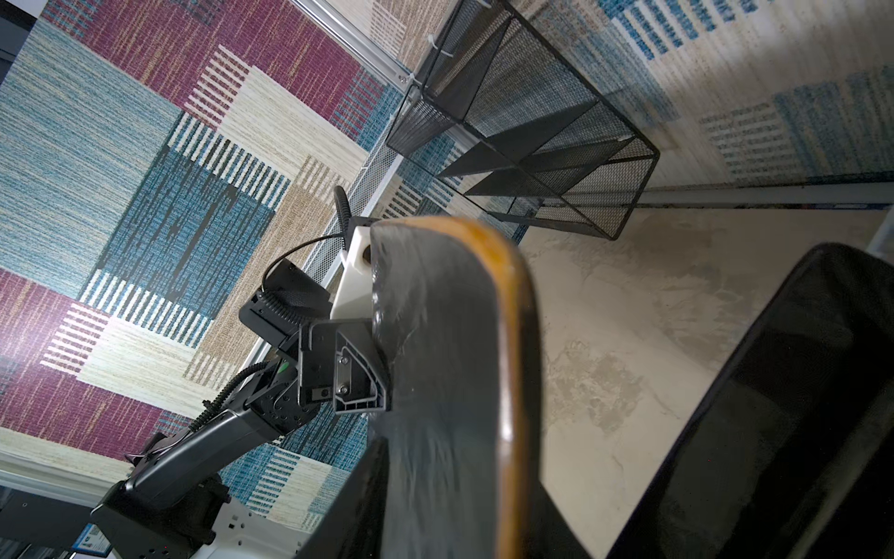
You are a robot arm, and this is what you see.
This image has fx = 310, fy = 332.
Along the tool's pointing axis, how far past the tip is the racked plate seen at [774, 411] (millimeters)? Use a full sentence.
The axial distance from the jaws to the racked plate seen at [774, 411] is 30 mm.
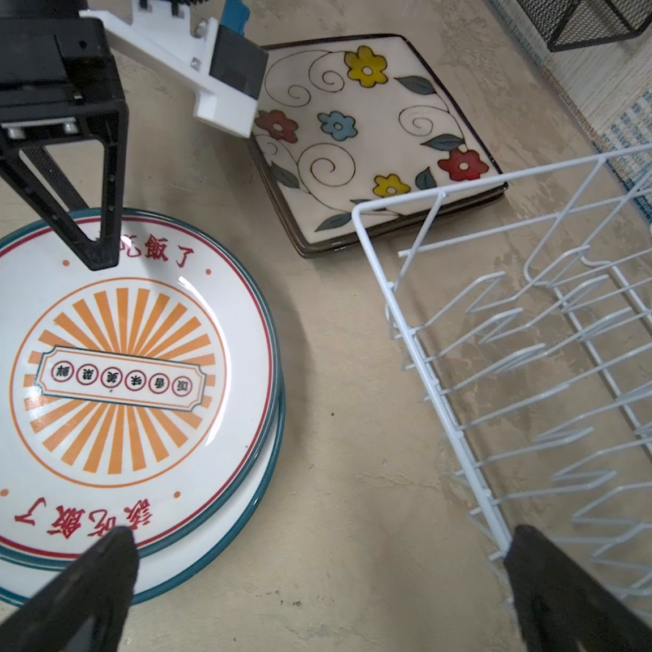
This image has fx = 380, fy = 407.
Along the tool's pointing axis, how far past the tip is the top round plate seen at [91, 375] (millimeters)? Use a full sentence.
The axial distance from the jaws to the top round plate seen at [91, 375] is 154 mm.
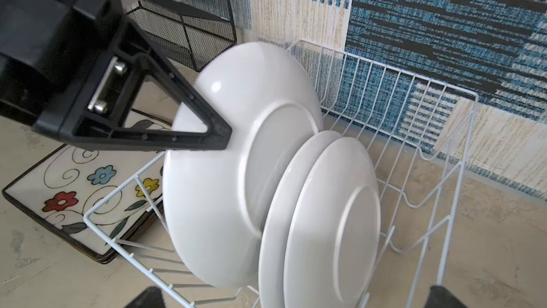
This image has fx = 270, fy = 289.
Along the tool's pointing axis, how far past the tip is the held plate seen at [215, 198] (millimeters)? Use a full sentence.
The axial distance from the jaws to the held plate seen at [215, 198] is 95 mm.
